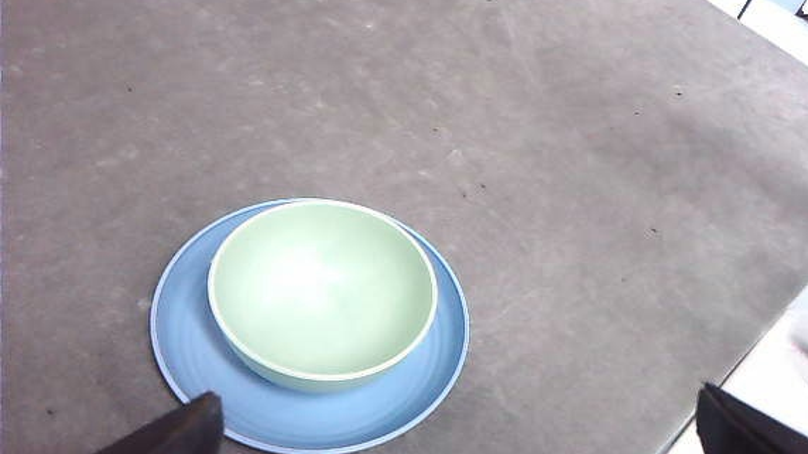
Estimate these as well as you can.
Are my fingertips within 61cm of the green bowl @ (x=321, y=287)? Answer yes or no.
Yes
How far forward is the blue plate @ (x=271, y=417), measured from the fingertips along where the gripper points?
Approximately 22.0cm
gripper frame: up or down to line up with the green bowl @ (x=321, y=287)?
Down
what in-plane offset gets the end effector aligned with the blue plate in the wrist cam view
Left: 11.5cm, down: 15.6cm
